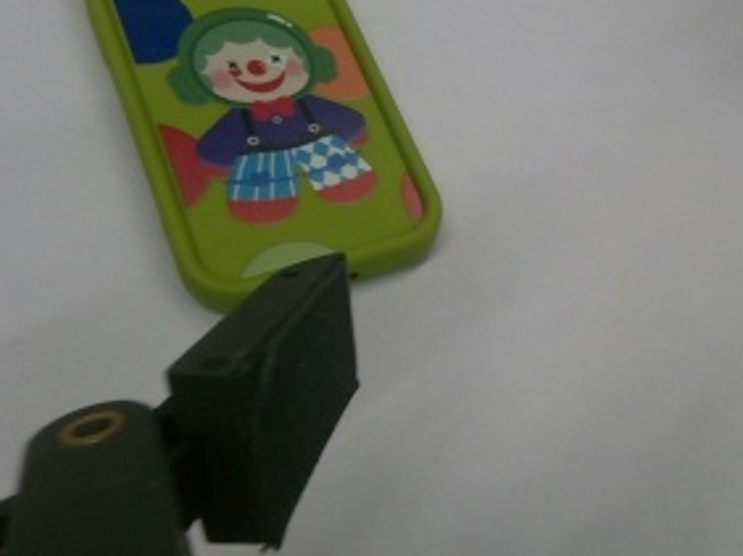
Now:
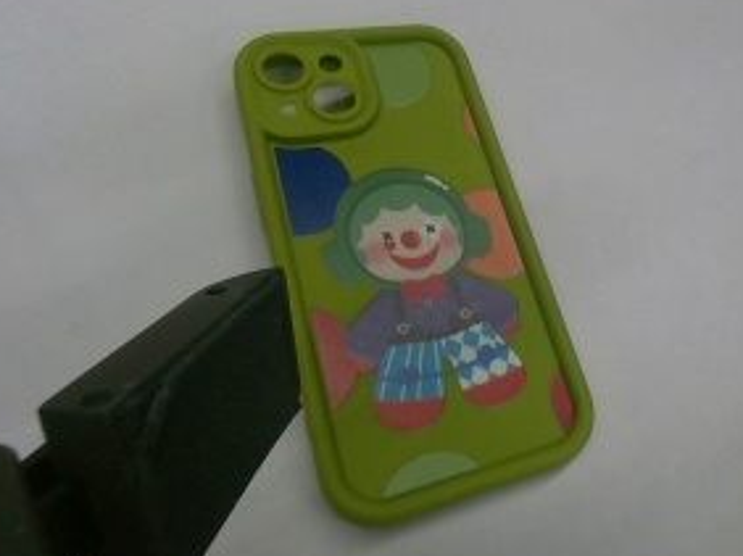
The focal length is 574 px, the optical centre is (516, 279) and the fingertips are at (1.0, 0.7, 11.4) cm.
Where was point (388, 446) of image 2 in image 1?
[244, 237]
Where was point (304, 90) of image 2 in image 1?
out of view
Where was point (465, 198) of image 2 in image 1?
[309, 34]
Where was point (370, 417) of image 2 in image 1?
[224, 213]
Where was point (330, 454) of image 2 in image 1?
[186, 244]
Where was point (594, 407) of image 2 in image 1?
[441, 202]
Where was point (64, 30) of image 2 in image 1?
out of view
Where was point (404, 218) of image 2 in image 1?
[249, 50]
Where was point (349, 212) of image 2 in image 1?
[192, 44]
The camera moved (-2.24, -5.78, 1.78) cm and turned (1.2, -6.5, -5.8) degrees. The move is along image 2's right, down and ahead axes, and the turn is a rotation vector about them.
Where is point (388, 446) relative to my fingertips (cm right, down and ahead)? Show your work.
Same point in image 1: (244, 237)
Lens distortion: small
Without the rotation = (244, 237) rotated by (-1.2, 6.5, 5.8) degrees = (325, 228)
Disparity in y = 228 - 446 = -218 px
Pixels from centre = 228 - 279 = -51 px
Depth = (focal length * move down - pixels from centre * move ahead) / disparity = (574 * (-5.78) - (-51) * 1.78) / (-218) = (-3317.72 - (-90.78)) / (-218) = -3226.94 / (-218) = 14.8 cm
Right of the camera = (x - centre x) * depth / focal length = (388 - 516) * 14.8 / 574 = -3.3 cm
Down from the camera = (y - centre y) * depth / focal length = (446 - 279) * 14.8 / 574 = 4.3 cm
Offset = (right, down, depth) - fingertips = (-3.3, 4.3, 14.8) - (1.0, 0.7, 11.4) = (-4.3, 3.6, 3.4) cm
Between the fingers? no
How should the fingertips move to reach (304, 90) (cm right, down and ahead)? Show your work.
Same point in image 1: out of view, so can't triangulate
Depth by eye ~ 18.0 cm
Right of the camera = (x - centre x) * depth / focal length = (304 - 516) * 18.0 / 574 = -6.6 cm
Down from the camera = (y - centre y) * depth / focal length = (90 - 279) * 18.0 / 574 = -5.9 cm
Offset = (right, down, depth) - fingertips = (-6.6, -5.9, 18.0) - (1.0, 0.7, 11.4) = (-7.6, -6.6, 6.6) cm
Between the fingers? no
